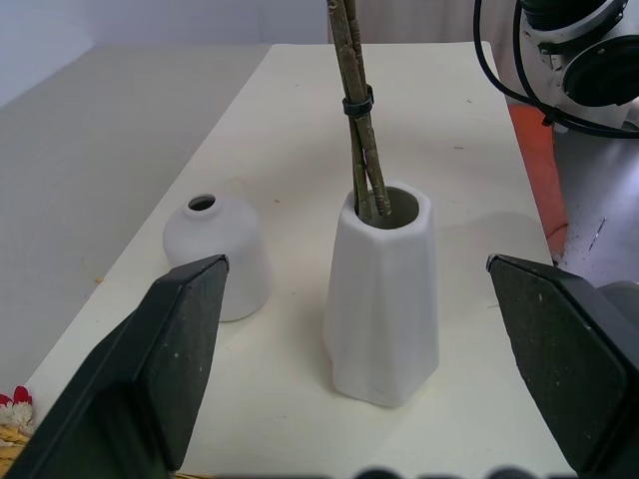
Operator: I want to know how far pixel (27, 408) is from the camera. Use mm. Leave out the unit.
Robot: 259
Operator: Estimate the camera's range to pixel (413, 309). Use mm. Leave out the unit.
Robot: 198
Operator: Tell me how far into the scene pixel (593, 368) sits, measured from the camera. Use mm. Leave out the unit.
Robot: 65
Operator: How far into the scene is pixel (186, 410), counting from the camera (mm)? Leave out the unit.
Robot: 72
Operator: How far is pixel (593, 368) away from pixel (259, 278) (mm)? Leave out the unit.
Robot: 250
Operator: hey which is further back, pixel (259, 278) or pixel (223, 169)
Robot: pixel (223, 169)
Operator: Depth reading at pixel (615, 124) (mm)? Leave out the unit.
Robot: 323
